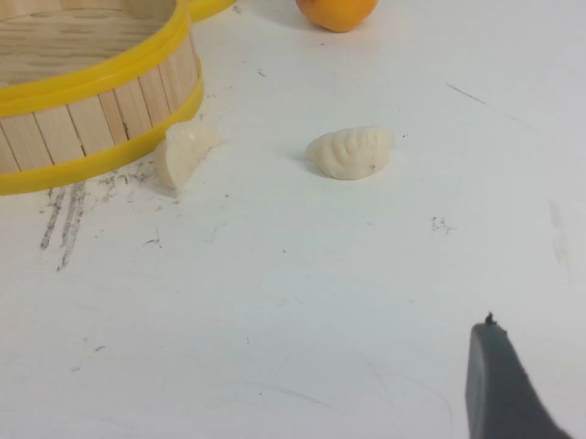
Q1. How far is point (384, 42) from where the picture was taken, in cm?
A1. 48.0 cm

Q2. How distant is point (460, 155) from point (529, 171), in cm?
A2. 4.4 cm

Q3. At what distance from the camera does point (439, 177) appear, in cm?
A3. 34.6 cm

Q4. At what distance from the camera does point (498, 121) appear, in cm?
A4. 38.4 cm

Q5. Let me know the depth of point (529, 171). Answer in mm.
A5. 343 mm

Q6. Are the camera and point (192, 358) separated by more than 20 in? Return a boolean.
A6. False

